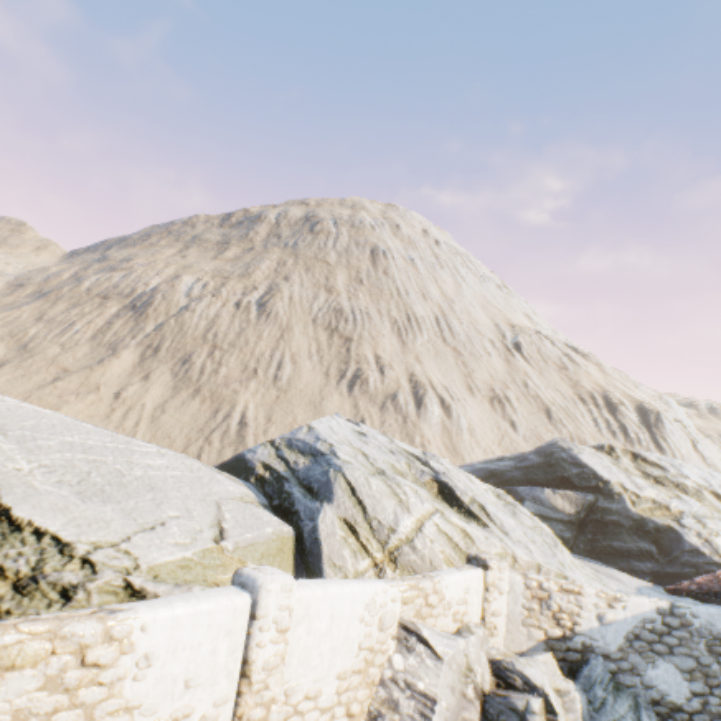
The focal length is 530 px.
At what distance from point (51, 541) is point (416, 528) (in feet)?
25.7

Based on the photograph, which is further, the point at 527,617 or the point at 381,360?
the point at 381,360

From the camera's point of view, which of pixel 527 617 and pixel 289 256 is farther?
pixel 289 256

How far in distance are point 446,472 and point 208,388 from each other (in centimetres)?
3138

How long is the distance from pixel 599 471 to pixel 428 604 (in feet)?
61.2

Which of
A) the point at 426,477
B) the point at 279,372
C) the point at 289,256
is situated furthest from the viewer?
the point at 289,256

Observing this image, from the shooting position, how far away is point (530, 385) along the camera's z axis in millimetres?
57143

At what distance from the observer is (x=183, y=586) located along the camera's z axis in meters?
8.63

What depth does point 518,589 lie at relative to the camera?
12300mm

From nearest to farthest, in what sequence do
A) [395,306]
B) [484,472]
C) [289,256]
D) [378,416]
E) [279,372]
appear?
[484,472]
[378,416]
[279,372]
[395,306]
[289,256]

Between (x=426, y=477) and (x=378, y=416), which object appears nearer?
(x=426, y=477)

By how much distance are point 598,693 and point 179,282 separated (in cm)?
5704

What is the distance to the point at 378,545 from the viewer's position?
40.9ft

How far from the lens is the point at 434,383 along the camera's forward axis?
50.8m

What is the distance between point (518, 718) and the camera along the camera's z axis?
34.2ft

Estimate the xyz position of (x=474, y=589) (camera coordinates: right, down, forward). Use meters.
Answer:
(2.29, 4.70, 11.66)

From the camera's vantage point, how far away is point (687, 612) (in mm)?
12595

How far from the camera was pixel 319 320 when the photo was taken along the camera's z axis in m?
56.7

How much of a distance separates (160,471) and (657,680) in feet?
37.6

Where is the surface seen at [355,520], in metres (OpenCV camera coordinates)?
(-0.17, 3.64, 12.55)

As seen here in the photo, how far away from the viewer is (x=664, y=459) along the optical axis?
95.0ft

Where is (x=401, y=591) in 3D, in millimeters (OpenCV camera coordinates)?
(671, 4021, 9769)

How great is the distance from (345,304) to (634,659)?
163 ft
